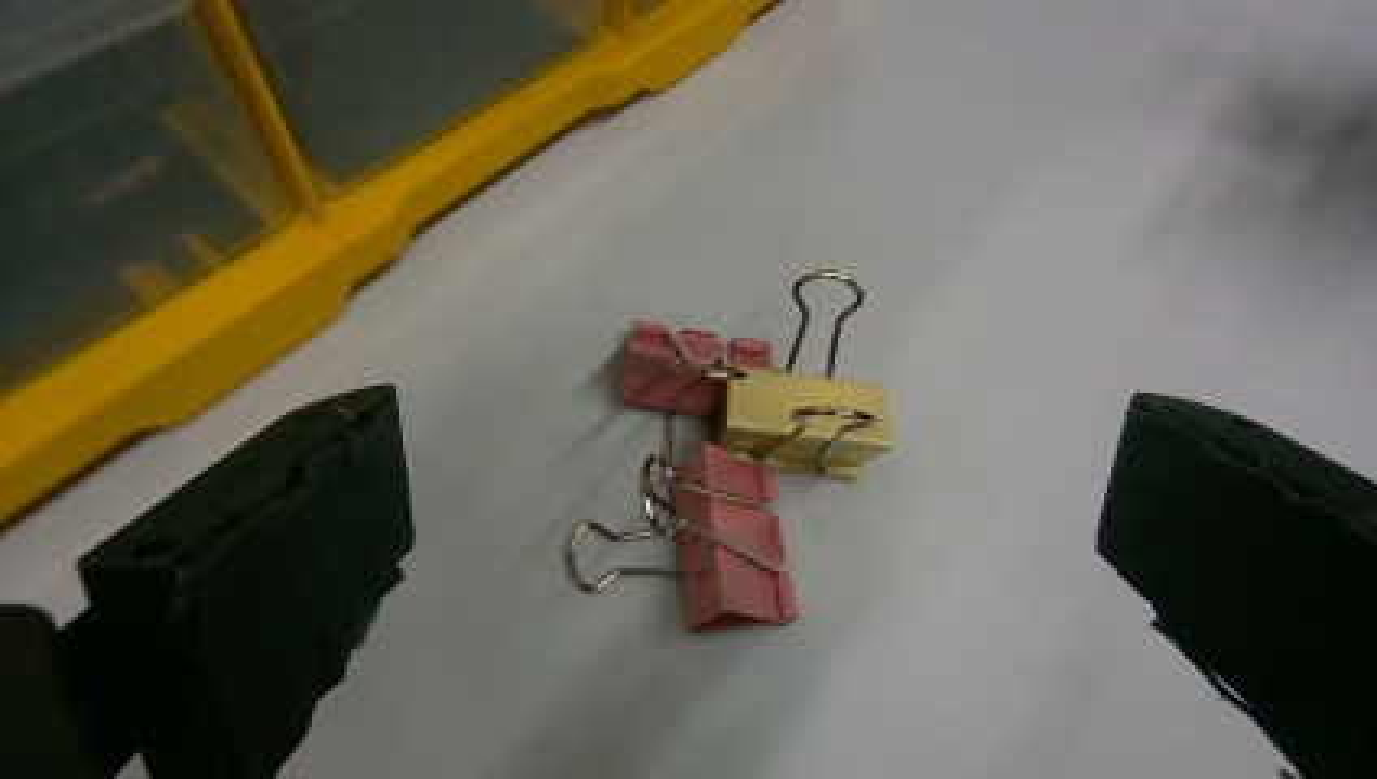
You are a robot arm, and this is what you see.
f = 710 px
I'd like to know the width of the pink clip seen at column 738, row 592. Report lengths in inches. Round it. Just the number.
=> 1
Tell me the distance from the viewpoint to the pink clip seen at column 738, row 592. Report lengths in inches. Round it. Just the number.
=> 7
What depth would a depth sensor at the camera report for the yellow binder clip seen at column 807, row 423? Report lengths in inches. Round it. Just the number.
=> 7
